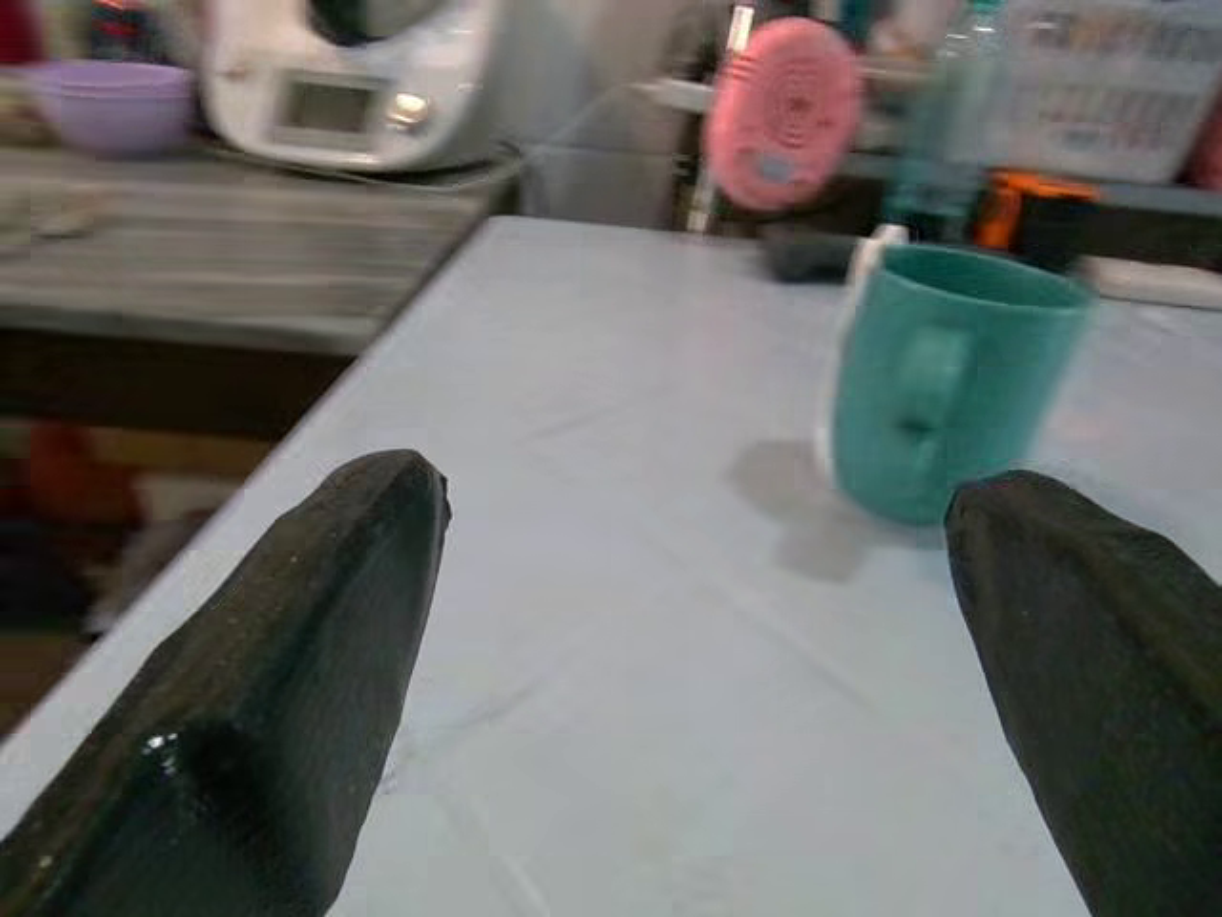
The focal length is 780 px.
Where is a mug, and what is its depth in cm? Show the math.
Location: (948, 381)
Opposite edges: (838, 356), (1045, 417)
Size in the image = √((1045 − 838)² + (417 − 356)²) = 216 px
True size ≈ 7.4 cm
Depth = focal length × true size / size in the image = 780 × 7.4 / 216 = 26.7 cm
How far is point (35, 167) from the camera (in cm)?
76.1
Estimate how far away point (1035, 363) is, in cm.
25.1
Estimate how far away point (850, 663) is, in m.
0.228
